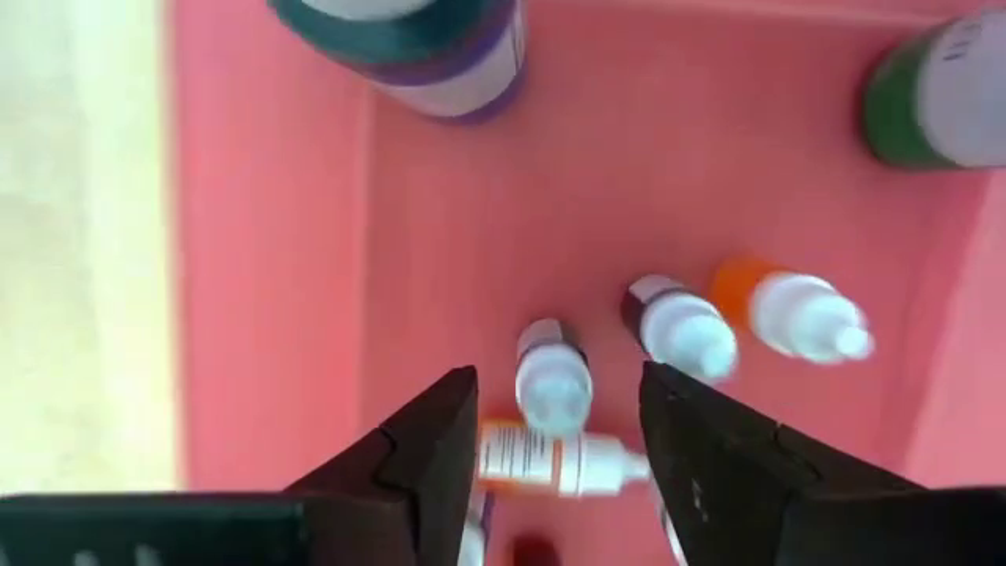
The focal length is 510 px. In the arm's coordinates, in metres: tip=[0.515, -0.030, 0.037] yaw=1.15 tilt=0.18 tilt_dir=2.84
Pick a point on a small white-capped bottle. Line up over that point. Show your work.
Small white-capped bottle: at (554, 378)
Going straight down, the gripper lands at: (551, 363)
Offset right in the picture ≈ 0.000 m
Offset up in the picture ≈ -0.002 m
Picture right, in the arm's axes = (cos(yaw), sin(yaw)) = (cos(1.15), sin(1.15)) = (0.408, 0.913)
Picture up, in the arm's axes = (-sin(yaw), cos(yaw)) = (-0.913, 0.408)
Move = offset right × picture right + offset up × picture up = 0.000 × (0.408, 0.913) + (-0.002) × (-0.913, 0.408) = (0.002, -0.001) m
Goal = tip + move = (0.515, -0.030) + (0.002, -0.001) = (0.517, -0.031) m
Distance to move = √(0.002² + (-0.001)²) = 0.002 m
Lined up before the move (within 0.02 m)? 0.002 < 0.02, so yes
